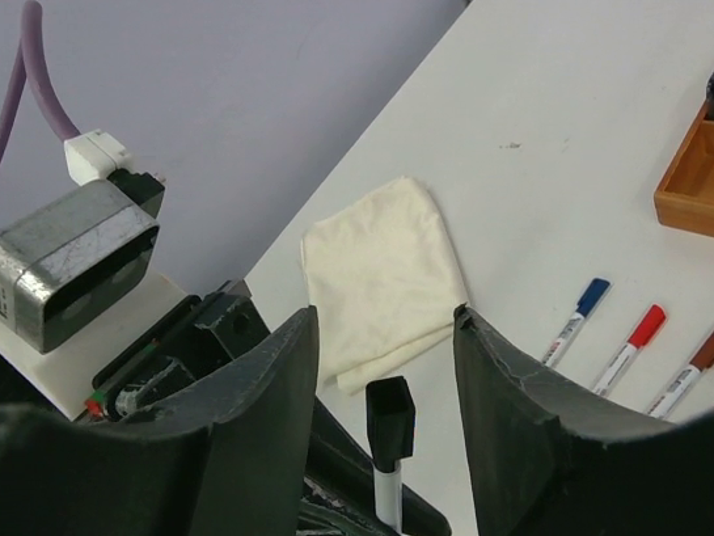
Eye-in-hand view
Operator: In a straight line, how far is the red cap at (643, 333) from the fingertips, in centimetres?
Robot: around 35.4 centimetres
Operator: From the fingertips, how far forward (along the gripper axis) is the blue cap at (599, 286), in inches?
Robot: around 7.6 inches
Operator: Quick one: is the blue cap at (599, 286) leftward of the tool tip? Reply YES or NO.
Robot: NO
